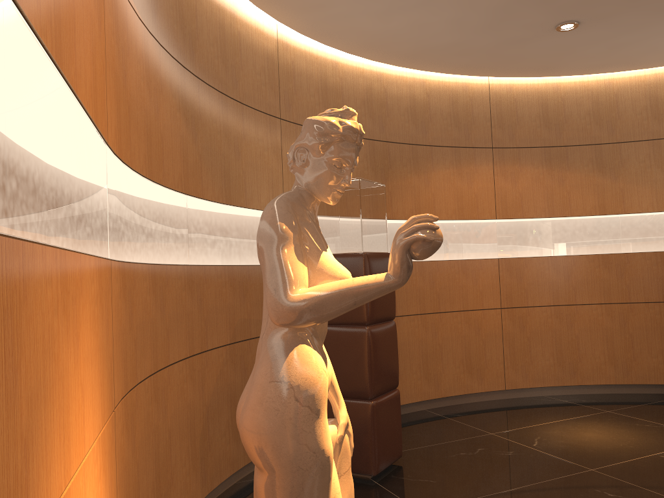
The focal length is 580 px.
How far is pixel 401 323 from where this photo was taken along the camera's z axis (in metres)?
5.45

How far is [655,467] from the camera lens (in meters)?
3.80

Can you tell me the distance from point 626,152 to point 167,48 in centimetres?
487

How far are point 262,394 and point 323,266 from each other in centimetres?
35

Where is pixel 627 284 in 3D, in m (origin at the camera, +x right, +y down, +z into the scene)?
(3.04, 0.36, 5.92)

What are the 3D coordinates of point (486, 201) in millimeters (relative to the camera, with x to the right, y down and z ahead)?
(1594, -484, 5926)

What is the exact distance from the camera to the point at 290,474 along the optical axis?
4.40ft

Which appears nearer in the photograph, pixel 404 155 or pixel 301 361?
pixel 301 361

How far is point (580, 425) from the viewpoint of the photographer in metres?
4.86

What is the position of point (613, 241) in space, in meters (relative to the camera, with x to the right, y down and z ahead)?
(2.92, -0.08, 5.97)

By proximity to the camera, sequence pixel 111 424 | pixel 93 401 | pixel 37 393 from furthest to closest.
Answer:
1. pixel 111 424
2. pixel 93 401
3. pixel 37 393

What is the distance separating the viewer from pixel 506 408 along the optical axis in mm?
5512

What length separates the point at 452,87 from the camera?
19.3 feet

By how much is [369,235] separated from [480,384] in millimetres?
2677

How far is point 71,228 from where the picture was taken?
1.39m

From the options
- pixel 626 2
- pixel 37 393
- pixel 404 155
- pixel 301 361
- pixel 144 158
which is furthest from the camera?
pixel 404 155

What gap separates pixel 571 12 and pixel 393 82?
1.70 metres

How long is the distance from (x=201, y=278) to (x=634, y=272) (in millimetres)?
4609

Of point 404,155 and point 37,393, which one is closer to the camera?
point 37,393

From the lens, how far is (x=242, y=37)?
4.14m

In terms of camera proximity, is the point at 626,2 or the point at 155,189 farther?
the point at 626,2

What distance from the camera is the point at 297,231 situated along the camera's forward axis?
1.45 meters

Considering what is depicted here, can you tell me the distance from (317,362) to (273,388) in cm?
12
